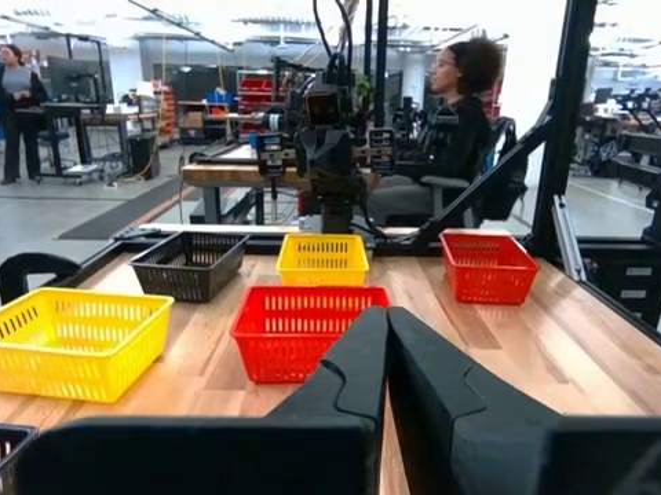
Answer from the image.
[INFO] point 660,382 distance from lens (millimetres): 424
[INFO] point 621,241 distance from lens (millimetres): 791
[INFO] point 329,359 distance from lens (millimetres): 75
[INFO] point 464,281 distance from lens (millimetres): 588
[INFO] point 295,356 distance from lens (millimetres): 412
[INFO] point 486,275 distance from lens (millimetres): 582
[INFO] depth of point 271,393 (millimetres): 413
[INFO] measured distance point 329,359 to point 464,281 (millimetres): 544
